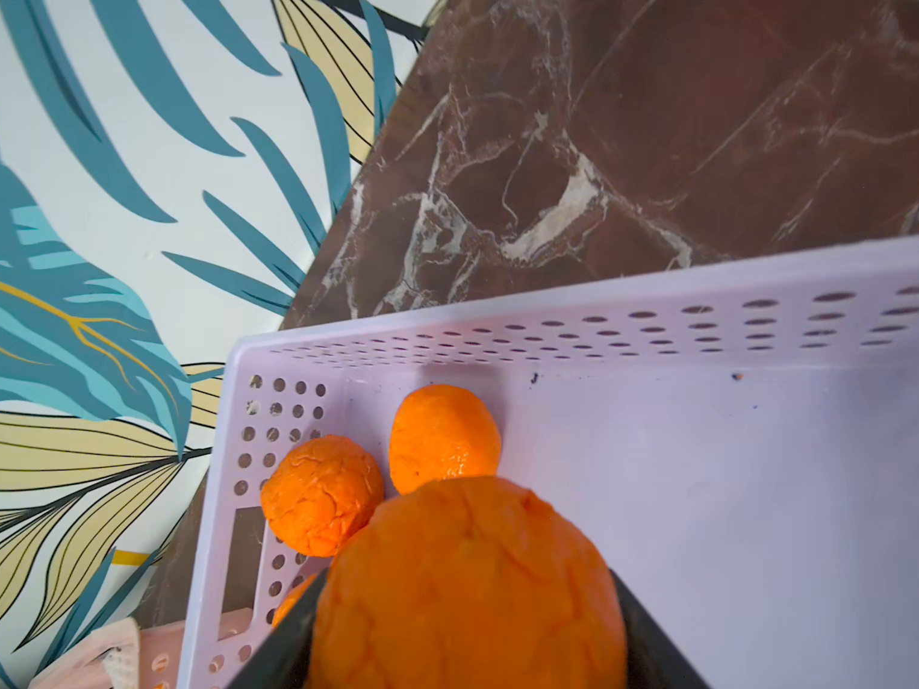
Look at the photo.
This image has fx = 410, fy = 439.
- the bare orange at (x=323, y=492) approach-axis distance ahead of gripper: 0.10m
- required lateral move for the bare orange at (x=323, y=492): left
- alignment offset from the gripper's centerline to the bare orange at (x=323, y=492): left: 0.08m; down: 0.07m
